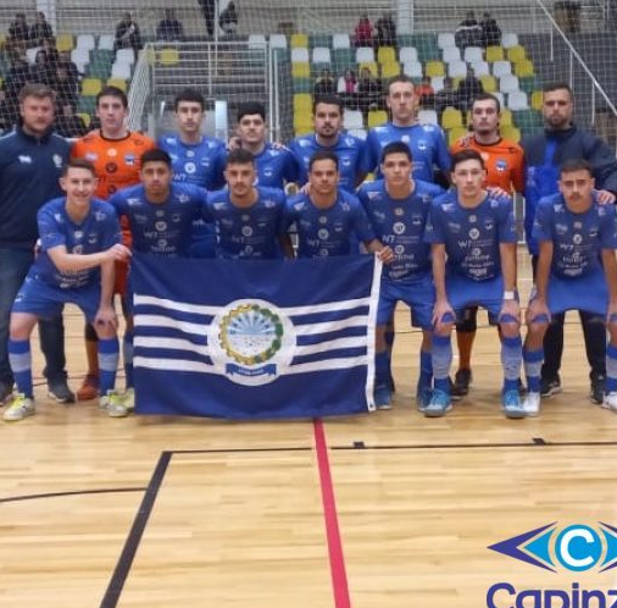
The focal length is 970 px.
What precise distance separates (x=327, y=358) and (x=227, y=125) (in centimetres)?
1018

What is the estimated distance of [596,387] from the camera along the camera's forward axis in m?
5.39

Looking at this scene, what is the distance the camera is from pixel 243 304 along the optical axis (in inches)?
198

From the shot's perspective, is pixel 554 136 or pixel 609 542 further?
pixel 554 136

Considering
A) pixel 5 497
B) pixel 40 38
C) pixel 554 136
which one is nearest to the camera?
pixel 5 497

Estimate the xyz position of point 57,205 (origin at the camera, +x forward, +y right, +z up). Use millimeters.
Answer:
(5139, -1335, 523)

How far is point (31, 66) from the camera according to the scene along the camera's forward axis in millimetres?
15222

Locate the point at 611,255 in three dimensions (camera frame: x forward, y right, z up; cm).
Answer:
(511, 161, 26)

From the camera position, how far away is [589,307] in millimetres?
5115

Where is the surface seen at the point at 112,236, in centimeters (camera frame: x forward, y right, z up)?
(519, -105, 36)

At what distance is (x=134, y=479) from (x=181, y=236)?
1.65 metres

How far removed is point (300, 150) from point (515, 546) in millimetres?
3049

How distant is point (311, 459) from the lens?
4.40 m

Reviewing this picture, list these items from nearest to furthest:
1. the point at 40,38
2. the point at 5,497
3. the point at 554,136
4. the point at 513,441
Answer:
the point at 5,497, the point at 513,441, the point at 554,136, the point at 40,38

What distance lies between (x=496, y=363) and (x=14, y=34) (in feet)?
40.7

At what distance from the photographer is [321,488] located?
3982 mm

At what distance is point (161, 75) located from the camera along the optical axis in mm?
15812

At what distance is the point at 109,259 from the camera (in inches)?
199

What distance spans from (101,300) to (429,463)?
201 centimetres

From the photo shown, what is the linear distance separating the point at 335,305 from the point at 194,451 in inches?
43.6

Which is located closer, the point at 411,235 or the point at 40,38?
the point at 411,235

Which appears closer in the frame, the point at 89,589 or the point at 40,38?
the point at 89,589

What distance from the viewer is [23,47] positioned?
16066 mm
